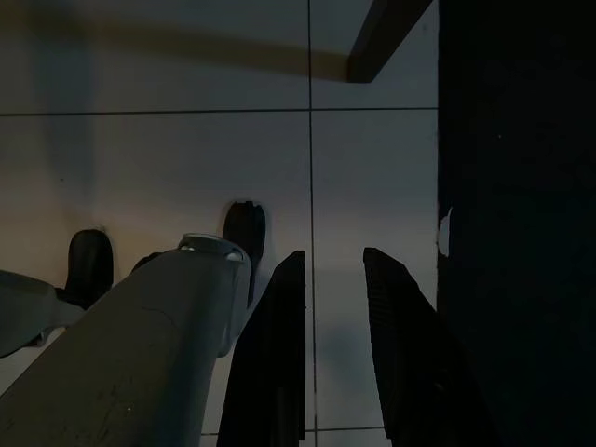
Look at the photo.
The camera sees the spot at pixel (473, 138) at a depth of 63.9 centimetres.
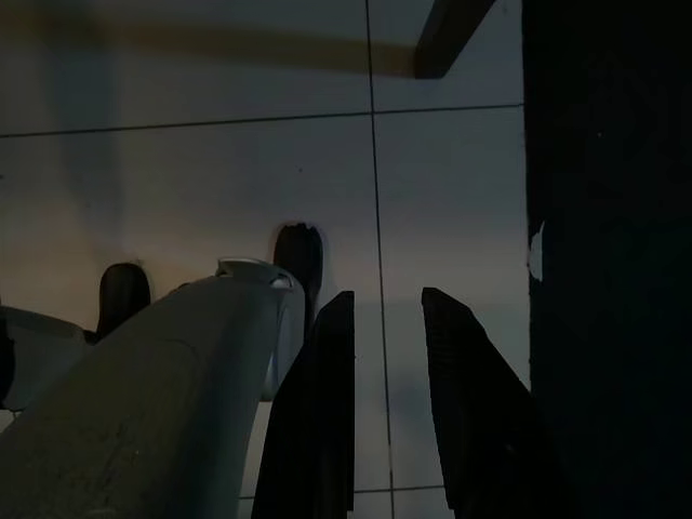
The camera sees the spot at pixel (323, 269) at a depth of 63.7 centimetres.
